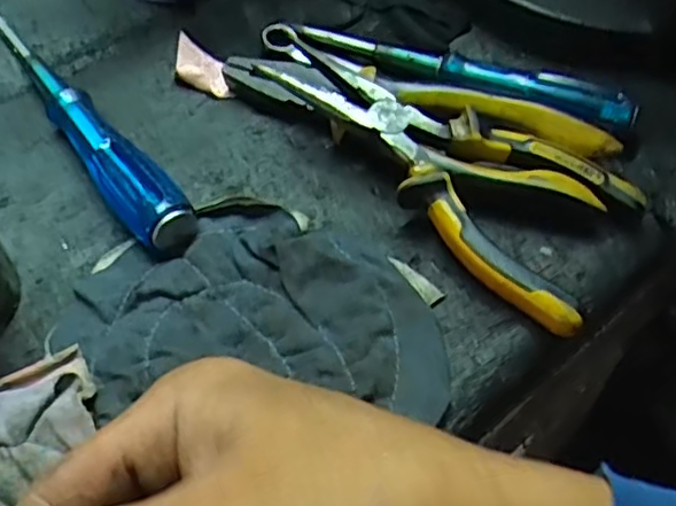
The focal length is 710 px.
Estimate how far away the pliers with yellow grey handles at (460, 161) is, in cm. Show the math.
Opposite edges: (265, 31), (580, 328)
Real span ~ 20.9 cm
Apparent span = sqrt((580 - 265)**2 + (328 - 31)**2) = 433 px
Distance from the camera = focal length * real span / apparent span = 710 * 20.9 / 433 = 34.3 cm
